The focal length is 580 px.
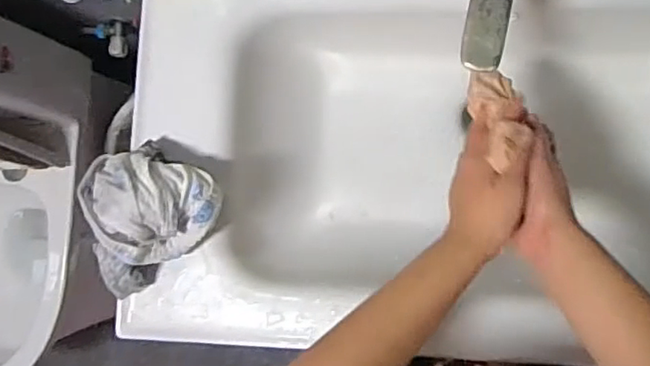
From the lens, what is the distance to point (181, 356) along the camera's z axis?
5.381 ft

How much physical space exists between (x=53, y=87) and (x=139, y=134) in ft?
1.641

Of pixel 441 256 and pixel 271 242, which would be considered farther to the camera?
pixel 271 242

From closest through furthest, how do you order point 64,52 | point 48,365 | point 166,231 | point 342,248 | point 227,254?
point 166,231
point 227,254
point 342,248
point 64,52
point 48,365

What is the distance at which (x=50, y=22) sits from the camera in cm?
105.0

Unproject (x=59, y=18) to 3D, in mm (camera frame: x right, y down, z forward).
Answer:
(-475, -300, 1066)

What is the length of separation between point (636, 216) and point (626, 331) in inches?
12.96

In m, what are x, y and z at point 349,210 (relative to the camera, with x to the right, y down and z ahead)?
(0.034, 0.035, 0.765)

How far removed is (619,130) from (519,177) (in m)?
0.306

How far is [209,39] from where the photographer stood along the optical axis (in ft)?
2.299

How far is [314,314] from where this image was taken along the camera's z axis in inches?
25.04

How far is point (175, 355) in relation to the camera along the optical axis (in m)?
1.638

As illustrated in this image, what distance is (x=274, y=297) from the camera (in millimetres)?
652

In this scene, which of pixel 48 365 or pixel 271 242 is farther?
pixel 48 365

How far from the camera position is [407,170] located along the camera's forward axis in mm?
788

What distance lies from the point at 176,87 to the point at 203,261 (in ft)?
0.678

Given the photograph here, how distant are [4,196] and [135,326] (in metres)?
0.800

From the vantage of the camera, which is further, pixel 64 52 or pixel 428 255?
pixel 64 52

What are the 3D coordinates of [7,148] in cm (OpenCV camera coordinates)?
(-52.3, -6.0, 99.6)

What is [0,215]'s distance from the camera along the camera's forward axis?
129.7cm

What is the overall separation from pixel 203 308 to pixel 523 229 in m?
0.358

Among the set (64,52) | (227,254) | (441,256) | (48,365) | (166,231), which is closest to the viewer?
(441,256)

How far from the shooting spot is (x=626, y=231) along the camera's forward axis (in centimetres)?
70.2
